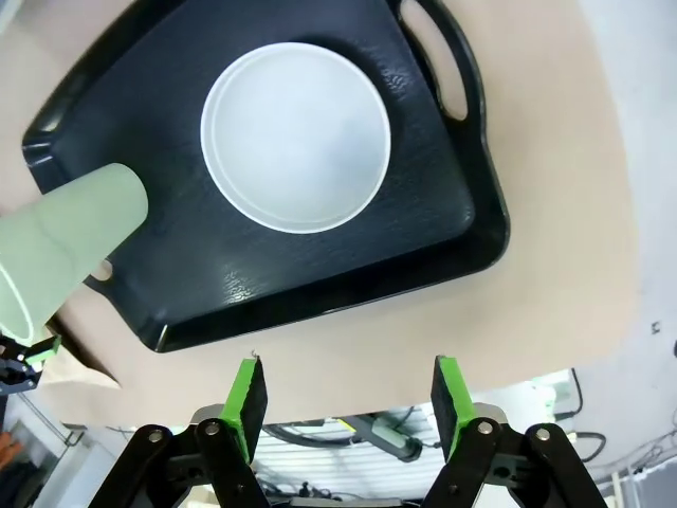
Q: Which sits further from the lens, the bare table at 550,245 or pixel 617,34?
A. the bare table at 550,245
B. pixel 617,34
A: B
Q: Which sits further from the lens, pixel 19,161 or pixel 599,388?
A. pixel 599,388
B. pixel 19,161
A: A
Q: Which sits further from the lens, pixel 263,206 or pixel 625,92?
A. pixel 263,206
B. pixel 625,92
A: B
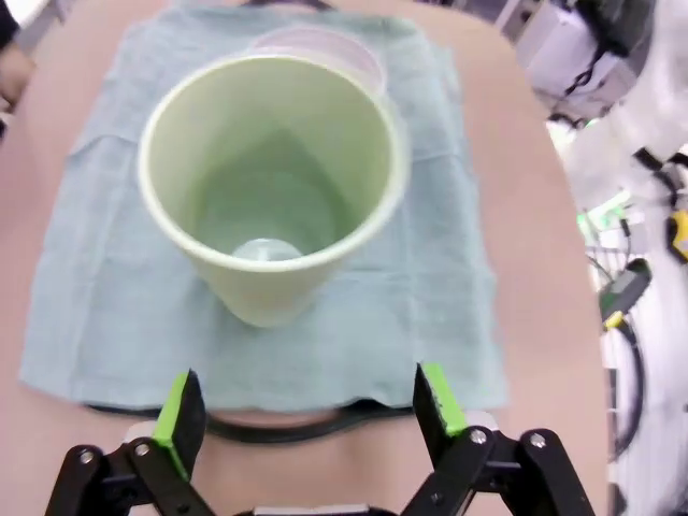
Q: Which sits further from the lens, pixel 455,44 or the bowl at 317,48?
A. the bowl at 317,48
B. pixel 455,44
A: B
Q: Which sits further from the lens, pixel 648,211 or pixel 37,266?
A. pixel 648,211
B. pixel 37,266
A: A
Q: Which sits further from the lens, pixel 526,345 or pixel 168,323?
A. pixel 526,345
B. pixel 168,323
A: A
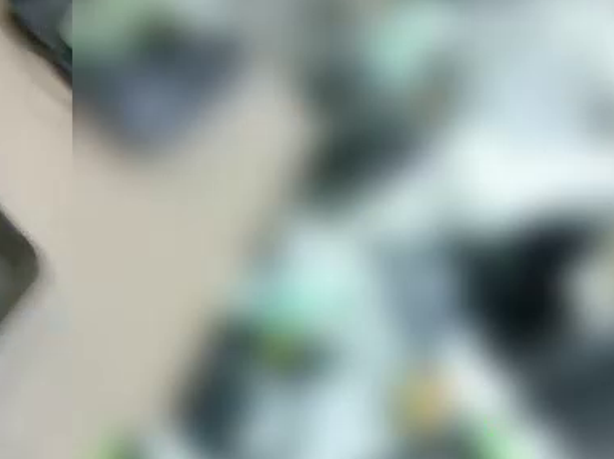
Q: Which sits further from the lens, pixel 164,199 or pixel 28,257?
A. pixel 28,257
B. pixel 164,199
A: B
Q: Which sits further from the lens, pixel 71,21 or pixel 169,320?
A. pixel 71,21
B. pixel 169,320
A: A
